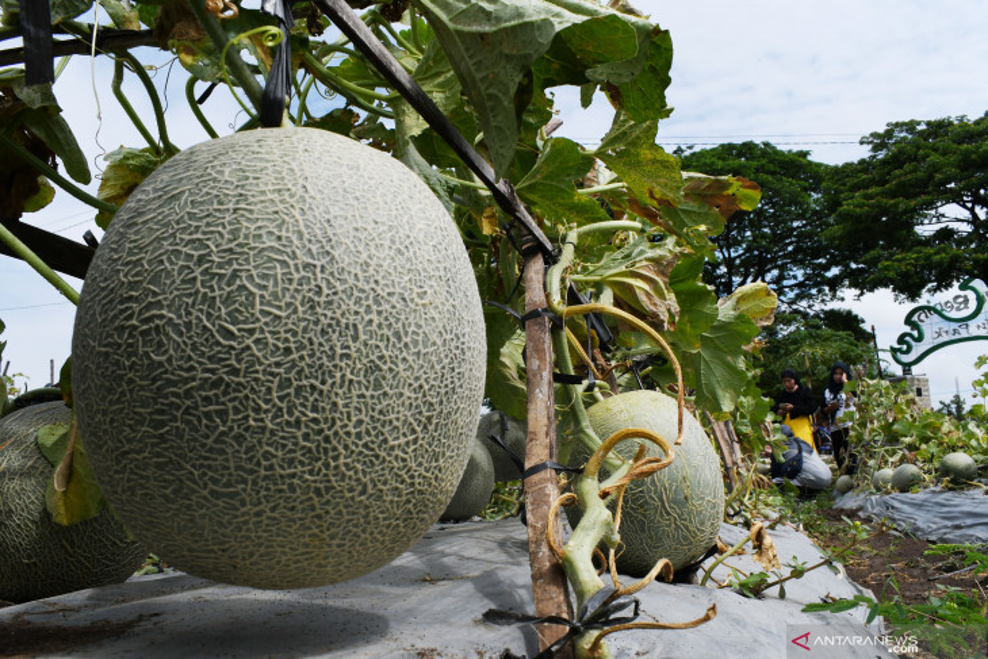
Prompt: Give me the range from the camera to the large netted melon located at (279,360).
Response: roughly 368 mm

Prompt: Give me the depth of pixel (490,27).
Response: roughly 432 mm

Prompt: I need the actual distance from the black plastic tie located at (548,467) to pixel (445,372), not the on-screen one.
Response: roughly 98 mm

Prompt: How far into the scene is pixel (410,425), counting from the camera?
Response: roughly 389 mm

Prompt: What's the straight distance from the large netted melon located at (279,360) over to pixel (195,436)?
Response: roughly 43 mm

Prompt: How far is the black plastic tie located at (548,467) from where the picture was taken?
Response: roughly 468 mm

